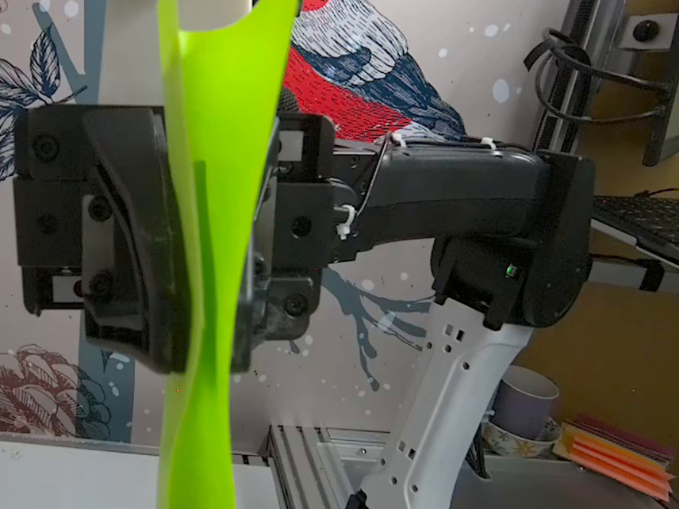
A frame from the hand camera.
Pick the nearer of point (461, 261) and point (55, 154).
Point (55, 154)

Tell me the distance between the camera and point (585, 10). I need it in meters.
0.750 metres

What's the spatial distance between point (24, 36) and point (613, 426)? I need it in meters.
1.005 metres

Tell me how far into the scene point (662, 128) sits, measured from the camera. I need it in meters.
0.609 metres

What depth would a depth sensor at the camera report for point (24, 36)? I need it in meters.
0.566 metres

depth from camera for point (96, 120)
I need it in meters.
0.131 metres

How far does point (613, 426) lie from the point of view of this shot? I need it in meters.
0.984 metres

